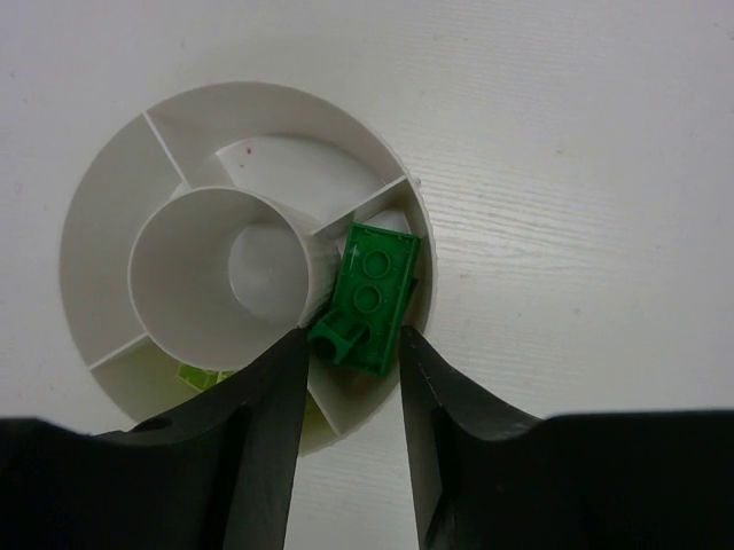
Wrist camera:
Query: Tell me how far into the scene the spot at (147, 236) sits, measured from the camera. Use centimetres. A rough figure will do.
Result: 15cm, roughly.
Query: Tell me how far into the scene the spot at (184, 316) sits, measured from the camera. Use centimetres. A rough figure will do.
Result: 17cm, roughly.
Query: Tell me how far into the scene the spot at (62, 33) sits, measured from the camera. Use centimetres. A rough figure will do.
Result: 27cm, roughly.
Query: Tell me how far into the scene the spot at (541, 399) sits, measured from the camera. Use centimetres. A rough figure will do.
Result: 27cm, roughly.
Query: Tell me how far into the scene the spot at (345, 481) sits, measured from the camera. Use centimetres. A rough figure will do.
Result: 27cm, roughly.
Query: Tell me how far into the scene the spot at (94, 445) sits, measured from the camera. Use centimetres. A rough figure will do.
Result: 4cm, roughly.
